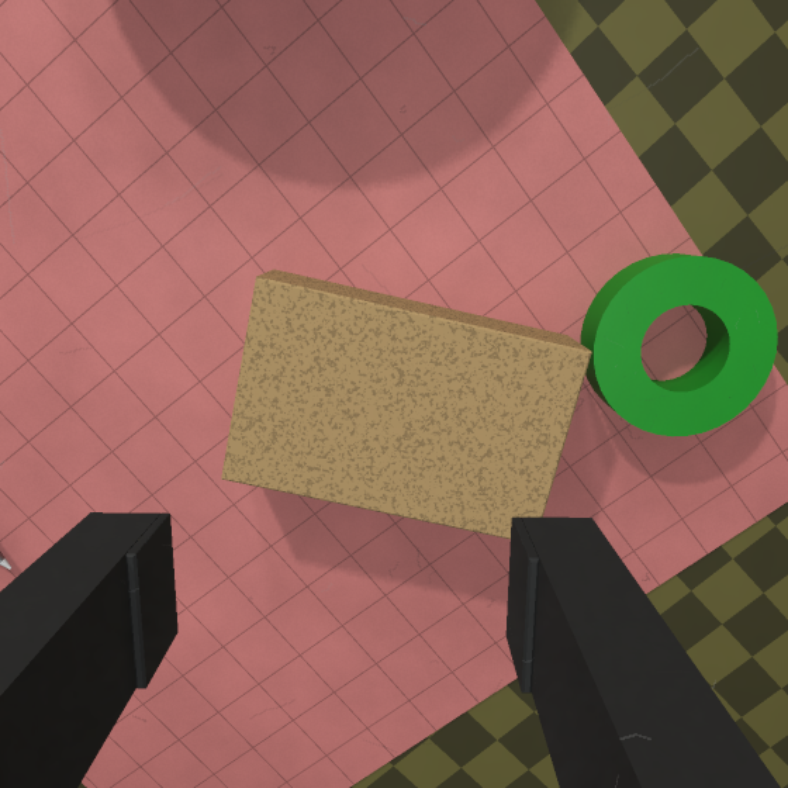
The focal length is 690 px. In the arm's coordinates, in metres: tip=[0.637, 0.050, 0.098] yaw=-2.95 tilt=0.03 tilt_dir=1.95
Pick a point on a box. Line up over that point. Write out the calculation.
Box: at (400, 404)
Spot straight below the gripper: (366, 410)
Offset right in the image ~ 0.012 m
Offset up in the image ~ 0.003 m
Image right, in the arm's axes = (cos(yaw), sin(yaw)) = (cos(-2.95), sin(-2.95)) = (-0.982, -0.190)
Image up, in the arm's axes = (-sin(yaw), cos(yaw)) = (0.190, -0.982)
Move = offset right * image right + offset up * image up = 0.012 * (-0.982, -0.190) + 0.003 * (0.190, -0.982) = (-0.011, -0.005) m
New position = tip + move = (0.637, 0.050) + (-0.011, -0.005) = (0.626, 0.045) m
Length of the move = sqrt((-0.011)**2 + (-0.005)**2) = 0.012 m
Lined up to begin with (within 0.02 m)? 0.012 < 0.02, so yes
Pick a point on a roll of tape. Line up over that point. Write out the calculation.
Roll of tape: at (722, 358)
Spot straight below the gripper: (366, 410)
Offset right in the image ~ 0.130 m
Offset up in the image ~ 0.015 m
Image right, in the arm's axes = (cos(yaw), sin(yaw)) = (cos(-2.95), sin(-2.95)) = (-0.982, -0.190)
Image up, in the arm's axes = (-sin(yaw), cos(yaw)) = (0.190, -0.982)
Move = offset right * image right + offset up * image up = 0.130 * (-0.982, -0.190) + 0.015 * (0.190, -0.982) = (-0.125, -0.039) m
New position = tip + move = (0.637, 0.050) + (-0.125, -0.039) = (0.512, 0.011) m
Length of the move = sqrt((-0.125)**2 + (-0.039)**2) = 0.131 m
Lined up to begin with (within 0.02 m)? 0.131 >= 0.02, so no
